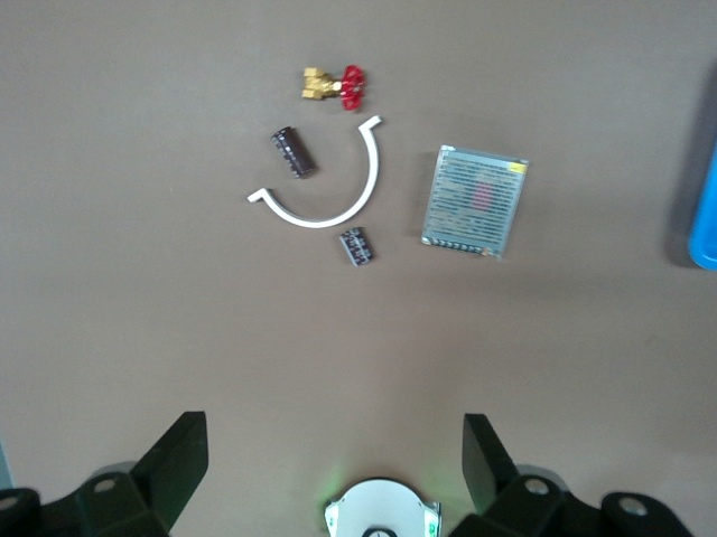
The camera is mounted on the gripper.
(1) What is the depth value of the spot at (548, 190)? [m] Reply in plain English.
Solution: The spot at (548, 190) appears at a camera distance of 0.564 metres.
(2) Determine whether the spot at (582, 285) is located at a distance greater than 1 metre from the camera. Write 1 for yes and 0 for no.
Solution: 0
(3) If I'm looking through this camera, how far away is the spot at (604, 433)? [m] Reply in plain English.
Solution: Relative to the camera, the spot at (604, 433) sits at a depth of 0.658 metres.
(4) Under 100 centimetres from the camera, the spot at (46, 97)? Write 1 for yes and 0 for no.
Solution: 1
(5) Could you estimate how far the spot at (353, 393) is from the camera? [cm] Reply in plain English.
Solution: Measured from the camera, the spot at (353, 393) is 66.9 centimetres away.
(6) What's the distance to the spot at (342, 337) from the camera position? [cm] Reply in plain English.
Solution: From the lens, the spot at (342, 337) is about 64.4 centimetres away.
